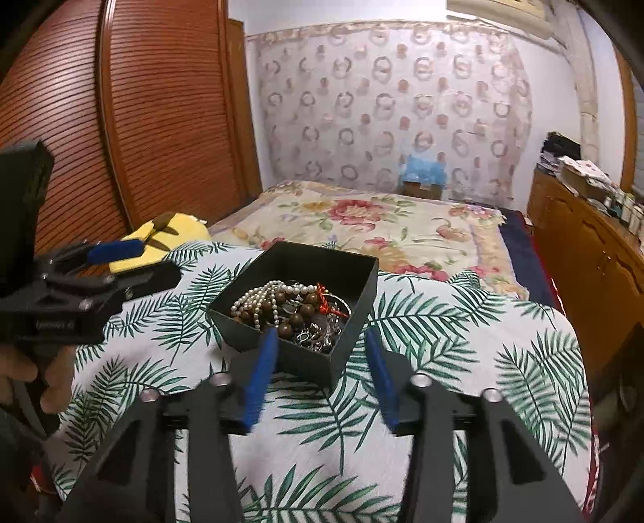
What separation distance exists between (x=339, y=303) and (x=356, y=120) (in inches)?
76.24

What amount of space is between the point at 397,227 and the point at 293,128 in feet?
4.948

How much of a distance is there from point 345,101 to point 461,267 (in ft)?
5.383

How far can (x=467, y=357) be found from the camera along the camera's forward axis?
0.662ft

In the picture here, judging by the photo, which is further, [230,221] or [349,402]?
[230,221]

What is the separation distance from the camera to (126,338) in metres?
0.252

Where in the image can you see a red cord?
[324,304]

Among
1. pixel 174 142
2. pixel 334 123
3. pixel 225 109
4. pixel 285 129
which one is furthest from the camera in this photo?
pixel 285 129

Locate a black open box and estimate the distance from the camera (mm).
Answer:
(364,290), 216 mm

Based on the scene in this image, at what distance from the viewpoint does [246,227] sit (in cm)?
100.3

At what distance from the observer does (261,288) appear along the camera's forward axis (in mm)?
275

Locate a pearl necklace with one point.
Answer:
(262, 296)

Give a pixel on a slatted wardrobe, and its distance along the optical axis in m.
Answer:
(161, 121), 0.715 m

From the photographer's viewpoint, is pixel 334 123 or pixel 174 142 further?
pixel 334 123

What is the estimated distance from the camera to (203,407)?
5.9cm

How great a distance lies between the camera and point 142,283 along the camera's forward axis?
108 mm

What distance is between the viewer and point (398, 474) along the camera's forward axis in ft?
0.426

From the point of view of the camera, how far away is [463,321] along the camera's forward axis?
237 mm

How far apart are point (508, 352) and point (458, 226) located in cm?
95.2

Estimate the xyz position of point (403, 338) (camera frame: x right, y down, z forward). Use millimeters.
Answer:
(83, 67, 232)

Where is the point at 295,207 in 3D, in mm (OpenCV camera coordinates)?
(-126, -318, 1207)
